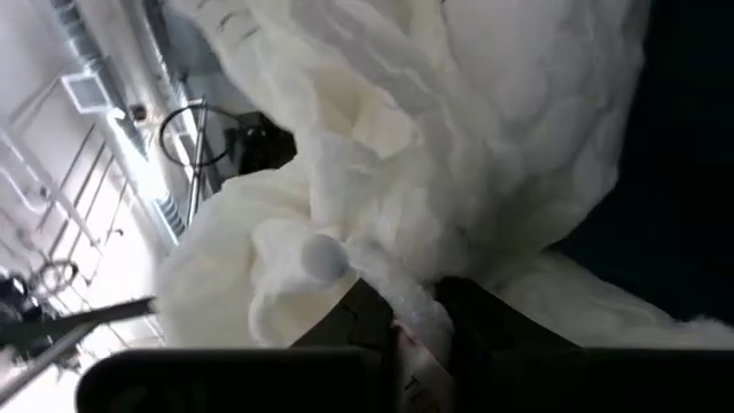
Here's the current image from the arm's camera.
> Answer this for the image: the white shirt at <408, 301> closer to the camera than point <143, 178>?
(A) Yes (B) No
(A)
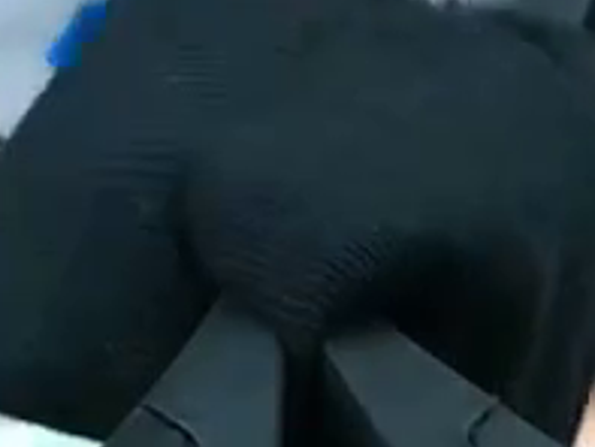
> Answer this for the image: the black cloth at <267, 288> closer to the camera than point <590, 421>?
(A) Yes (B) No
(A)
